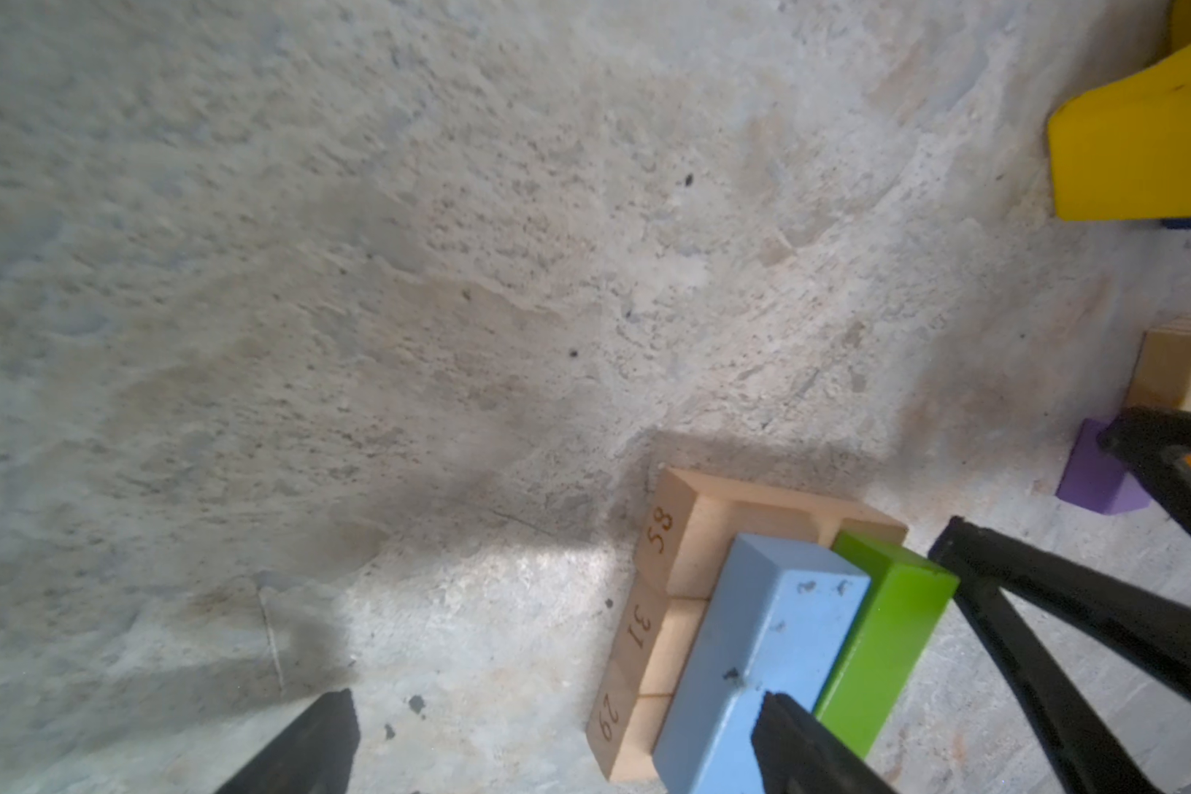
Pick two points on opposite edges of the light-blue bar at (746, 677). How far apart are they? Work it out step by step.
True size ≈ 3.3 cm
Endpoints: (690, 652), (813, 708)
Apparent size = √((813 − 690)² + (708 − 652)²) = 135 px
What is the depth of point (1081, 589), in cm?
10.5
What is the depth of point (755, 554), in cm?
10.4
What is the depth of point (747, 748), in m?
0.113
